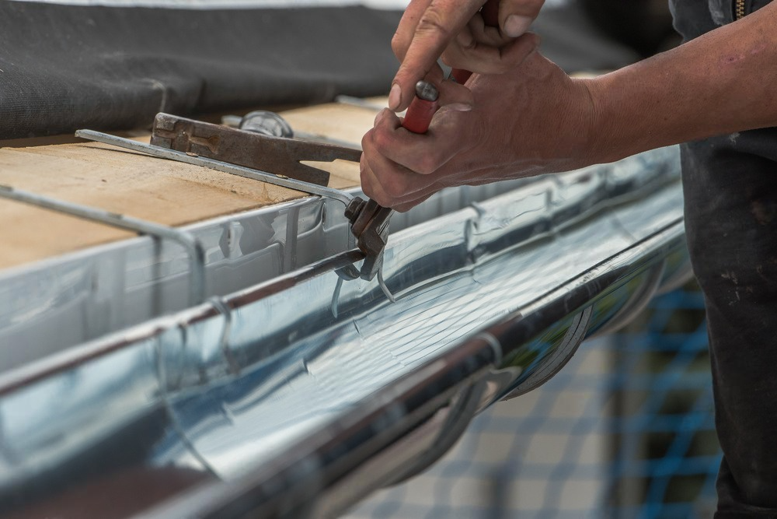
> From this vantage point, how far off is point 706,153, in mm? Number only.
723
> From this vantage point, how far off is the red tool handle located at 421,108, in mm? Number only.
552
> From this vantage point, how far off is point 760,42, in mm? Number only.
572
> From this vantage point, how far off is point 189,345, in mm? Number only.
499
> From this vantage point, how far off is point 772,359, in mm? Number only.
721
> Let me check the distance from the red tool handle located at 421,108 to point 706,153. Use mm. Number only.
242
